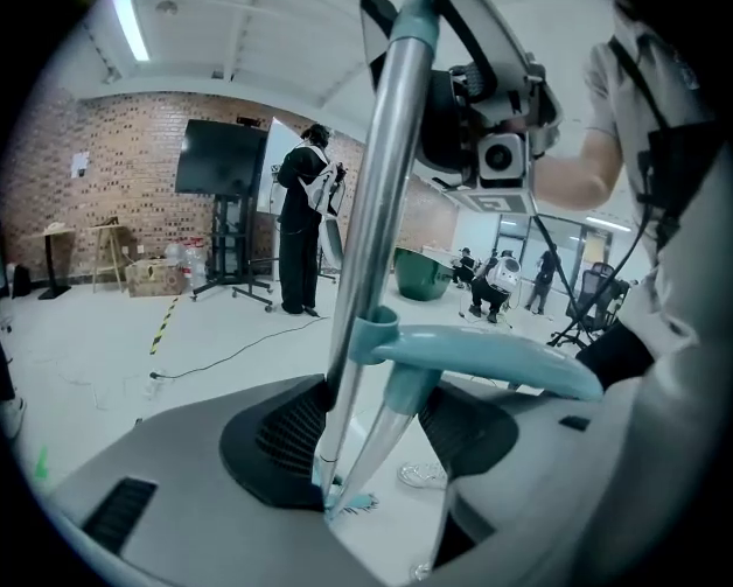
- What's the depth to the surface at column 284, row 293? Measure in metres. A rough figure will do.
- 1.47 metres
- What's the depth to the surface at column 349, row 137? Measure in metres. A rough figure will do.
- 2.47 metres
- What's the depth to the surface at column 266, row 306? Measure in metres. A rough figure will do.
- 1.43 metres
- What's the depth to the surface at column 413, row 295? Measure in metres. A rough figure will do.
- 2.44 metres
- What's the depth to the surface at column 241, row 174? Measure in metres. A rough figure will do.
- 1.29 metres
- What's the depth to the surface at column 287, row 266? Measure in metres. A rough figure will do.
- 1.38 metres
